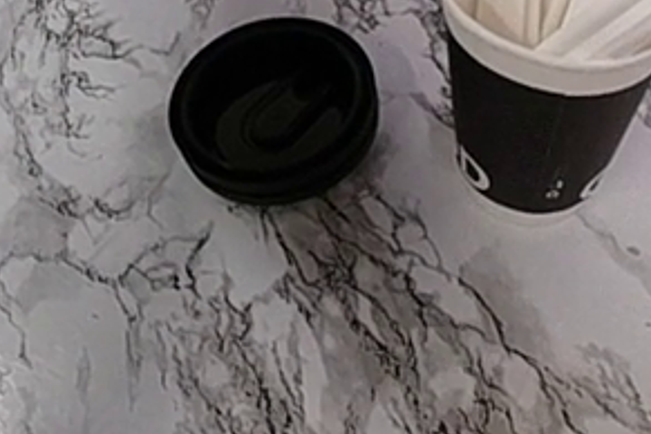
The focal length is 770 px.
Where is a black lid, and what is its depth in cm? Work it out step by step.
Pixel: (278, 101)
Opposite edges: (171, 111), (376, 111)
Apparent span = 376 - 171 = 205 px
Physical span ≈ 8.9 cm
Distance from the camera = focal length × physical span / apparent span = 770 × 8.9 / 205 = 33.4 cm
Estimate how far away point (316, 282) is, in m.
0.311
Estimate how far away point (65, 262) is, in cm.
34.1
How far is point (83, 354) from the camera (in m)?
0.313
